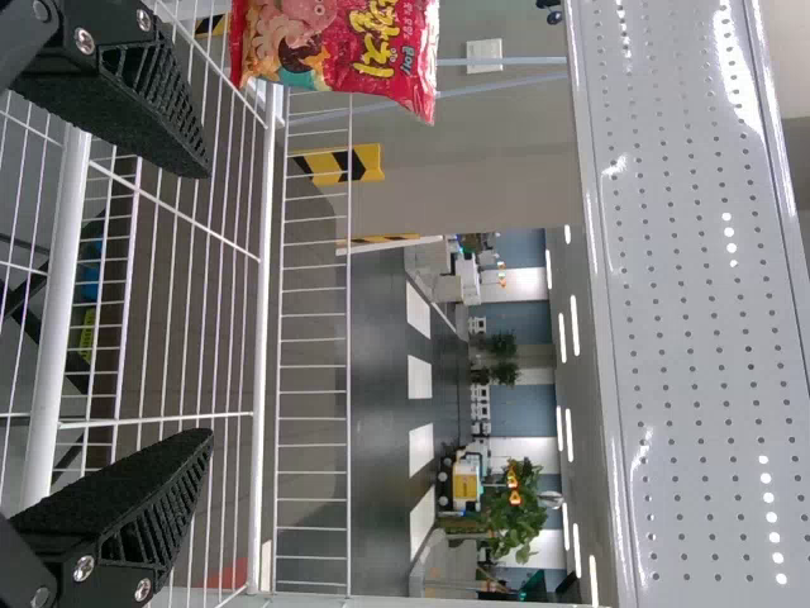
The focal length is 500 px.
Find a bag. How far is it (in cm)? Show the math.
Location: (342, 44)
Edges: (230, 62), (437, 62)
Size in pixels = 437 - 230 = 207 px
Real size: about 22.2 cm
Distance from the camera = focal length * real size / size in pixels = 500 * 22.2 / 207 = 53.6 cm
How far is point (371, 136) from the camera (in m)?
1.703
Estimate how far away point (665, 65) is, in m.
0.511
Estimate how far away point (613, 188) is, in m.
0.497
